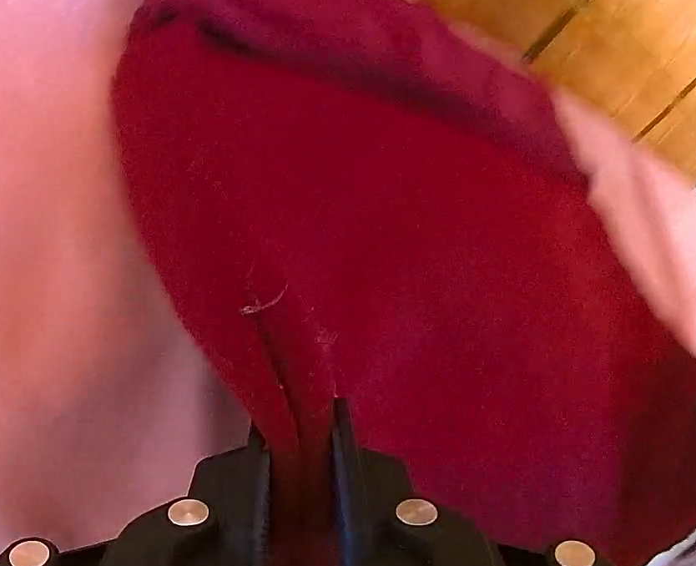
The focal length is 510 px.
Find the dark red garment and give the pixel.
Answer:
(385,232)

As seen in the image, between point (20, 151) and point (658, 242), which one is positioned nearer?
point (20, 151)

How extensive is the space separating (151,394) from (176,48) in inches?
7.28

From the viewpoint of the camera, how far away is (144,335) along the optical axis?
0.169 metres

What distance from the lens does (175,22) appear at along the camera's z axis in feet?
0.841

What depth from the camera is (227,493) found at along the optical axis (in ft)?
0.270

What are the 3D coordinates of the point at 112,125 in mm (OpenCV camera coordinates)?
(-106, -73, 208)

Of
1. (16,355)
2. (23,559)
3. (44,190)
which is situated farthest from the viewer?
(44,190)

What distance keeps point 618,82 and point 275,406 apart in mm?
980

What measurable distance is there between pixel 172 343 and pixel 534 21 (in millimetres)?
774

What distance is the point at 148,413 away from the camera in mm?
156

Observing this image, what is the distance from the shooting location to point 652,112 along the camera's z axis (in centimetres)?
90.3

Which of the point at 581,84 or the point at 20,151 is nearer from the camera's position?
the point at 20,151

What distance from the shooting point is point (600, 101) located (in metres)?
0.864

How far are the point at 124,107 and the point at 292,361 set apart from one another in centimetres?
15.8

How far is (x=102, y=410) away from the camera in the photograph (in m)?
0.147

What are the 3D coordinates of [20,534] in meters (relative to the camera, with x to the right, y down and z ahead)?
(-0.093, 0.073, 0.112)

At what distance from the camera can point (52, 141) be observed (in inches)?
7.30
